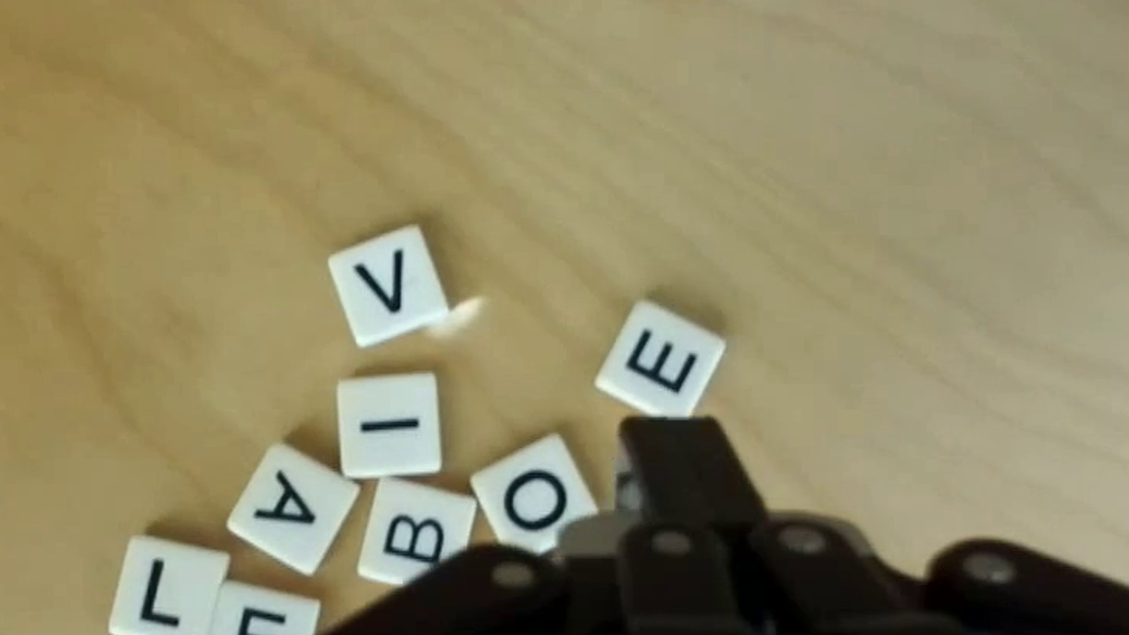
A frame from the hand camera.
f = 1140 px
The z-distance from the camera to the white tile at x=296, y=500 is 211 millimeters.
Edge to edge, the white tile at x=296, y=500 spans 19 millimeters.
